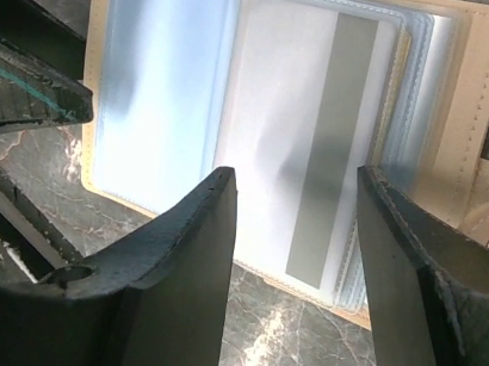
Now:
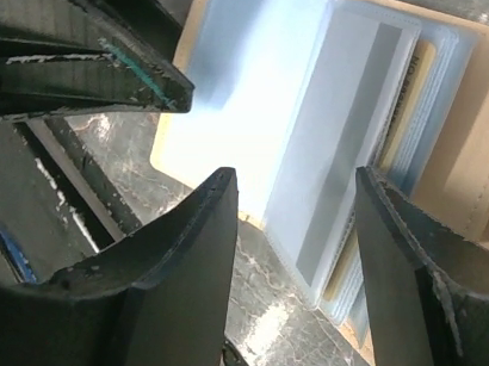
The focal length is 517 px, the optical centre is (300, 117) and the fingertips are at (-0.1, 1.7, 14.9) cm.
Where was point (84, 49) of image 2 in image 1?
out of view
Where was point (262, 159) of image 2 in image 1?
[190, 161]
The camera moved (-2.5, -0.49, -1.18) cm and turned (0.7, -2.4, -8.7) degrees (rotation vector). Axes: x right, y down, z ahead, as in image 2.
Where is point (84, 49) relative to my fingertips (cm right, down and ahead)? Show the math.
In image 1: out of view, so can't triangulate
Estimated depth: about 18.2 cm
Right of the camera = (x - centre x) * depth / focal length = (84 - 300) * 18.2 / 517 = -7.6 cm
Down from the camera = (y - centre y) * depth / focal length = (49 - 117) * 18.2 / 517 = -2.4 cm
Offset = (right, down, depth) - fingertips = (-7.6, -2.4, 18.2) - (-0.1, 1.7, 14.9) = (-7.5, -4.1, 3.3) cm
Between the fingers? no
